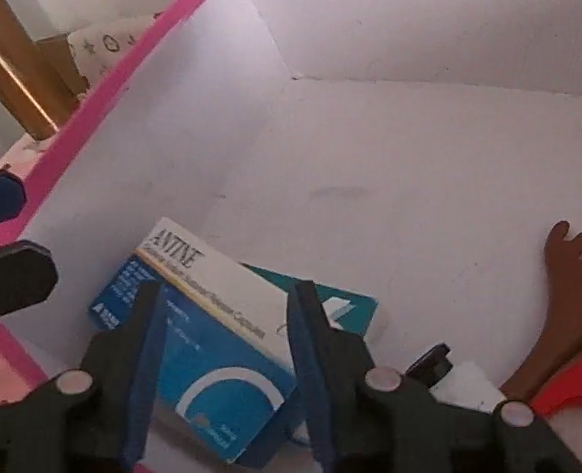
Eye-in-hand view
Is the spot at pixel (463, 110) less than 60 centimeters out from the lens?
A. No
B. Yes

B

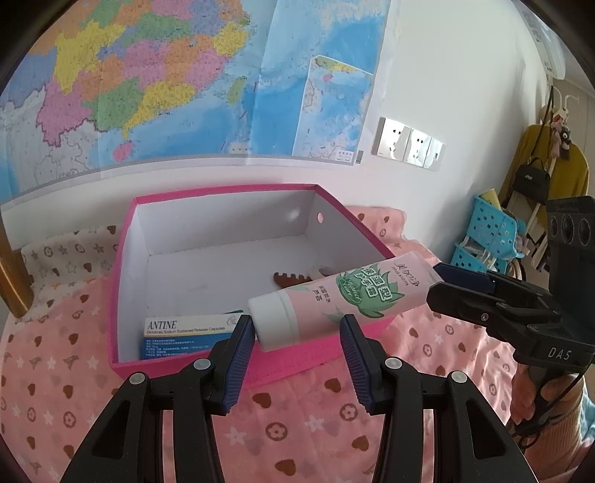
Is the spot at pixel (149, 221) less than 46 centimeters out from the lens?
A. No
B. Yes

B

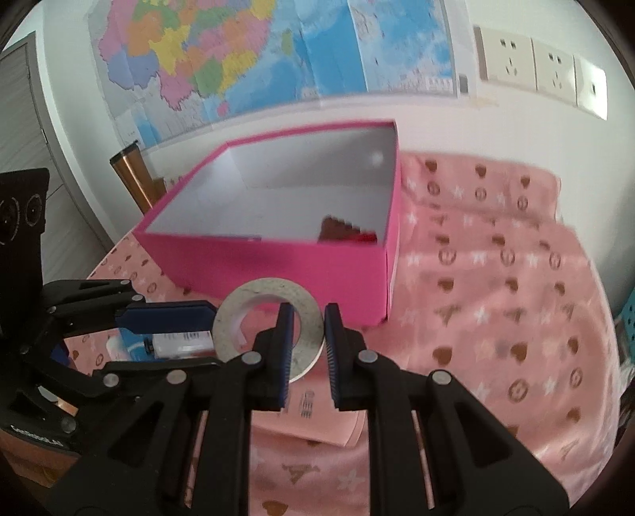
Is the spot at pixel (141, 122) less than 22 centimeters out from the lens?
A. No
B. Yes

A

